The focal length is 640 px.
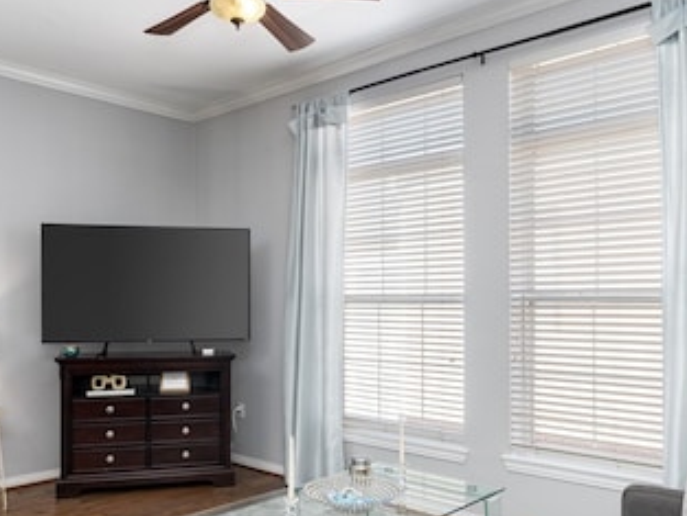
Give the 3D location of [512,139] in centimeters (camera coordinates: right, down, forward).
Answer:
(94, -65, 365)

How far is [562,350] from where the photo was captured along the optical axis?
11.1 feet

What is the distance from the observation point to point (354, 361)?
14.3 ft

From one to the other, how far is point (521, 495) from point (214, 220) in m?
3.35

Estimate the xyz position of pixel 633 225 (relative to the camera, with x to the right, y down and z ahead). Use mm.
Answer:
(1426, -152, 3210)

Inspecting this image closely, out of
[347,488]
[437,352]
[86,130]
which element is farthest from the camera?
[86,130]

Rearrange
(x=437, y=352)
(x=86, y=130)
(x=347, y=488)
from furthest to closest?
(x=86, y=130)
(x=437, y=352)
(x=347, y=488)

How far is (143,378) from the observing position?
481 centimetres

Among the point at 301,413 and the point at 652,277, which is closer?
the point at 652,277

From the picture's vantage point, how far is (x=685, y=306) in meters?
2.89

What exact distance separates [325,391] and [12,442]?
2.26 metres

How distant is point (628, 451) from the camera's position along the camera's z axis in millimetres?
3131

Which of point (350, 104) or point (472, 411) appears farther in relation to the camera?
point (350, 104)

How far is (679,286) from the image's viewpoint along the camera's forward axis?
115 inches

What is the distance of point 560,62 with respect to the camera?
138 inches

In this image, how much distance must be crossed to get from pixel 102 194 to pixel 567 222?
348 cm

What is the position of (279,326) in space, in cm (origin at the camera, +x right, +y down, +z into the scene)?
(-49, 53, 491)

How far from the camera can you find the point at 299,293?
4533mm

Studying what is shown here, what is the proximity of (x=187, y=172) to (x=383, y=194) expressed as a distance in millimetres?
2115

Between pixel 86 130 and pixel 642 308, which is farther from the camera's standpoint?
pixel 86 130

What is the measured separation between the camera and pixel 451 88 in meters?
3.98

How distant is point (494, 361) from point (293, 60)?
2433mm

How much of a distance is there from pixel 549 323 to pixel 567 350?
167mm
